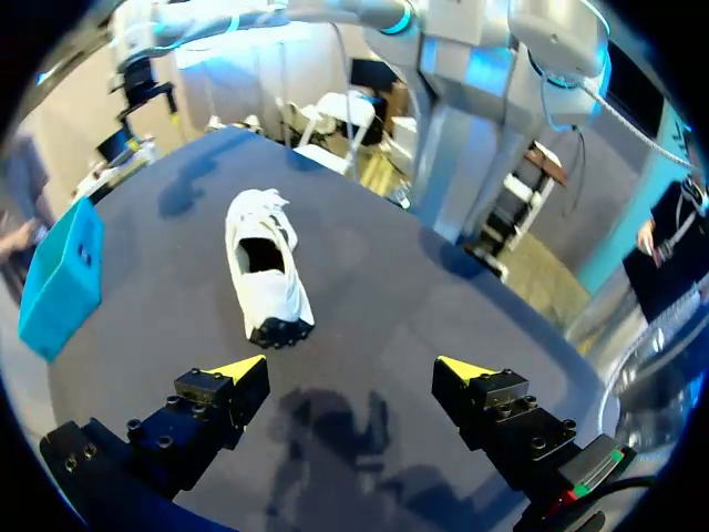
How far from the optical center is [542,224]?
160.4cm

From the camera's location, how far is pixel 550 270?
149.1 cm

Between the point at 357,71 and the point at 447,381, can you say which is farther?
the point at 357,71

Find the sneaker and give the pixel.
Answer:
[267,269]

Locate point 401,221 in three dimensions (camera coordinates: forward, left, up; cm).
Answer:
(44.8, -9.6, 9.9)

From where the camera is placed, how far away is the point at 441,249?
0.41 m

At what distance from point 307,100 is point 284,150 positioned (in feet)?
6.38

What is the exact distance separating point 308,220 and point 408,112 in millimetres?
2745

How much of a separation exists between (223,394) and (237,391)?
0.43 inches

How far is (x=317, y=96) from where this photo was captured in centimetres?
197.2

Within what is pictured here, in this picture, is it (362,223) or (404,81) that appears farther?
(404,81)

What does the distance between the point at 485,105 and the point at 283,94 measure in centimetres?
211.8

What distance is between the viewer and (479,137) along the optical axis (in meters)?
0.49

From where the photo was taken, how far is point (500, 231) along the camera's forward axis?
1054 mm

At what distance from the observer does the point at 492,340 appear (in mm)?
304

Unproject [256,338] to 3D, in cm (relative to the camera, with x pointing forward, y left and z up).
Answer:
(26.9, 12.1, -8.4)

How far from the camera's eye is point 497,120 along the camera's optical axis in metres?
0.41

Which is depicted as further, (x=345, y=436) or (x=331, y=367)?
(x=331, y=367)
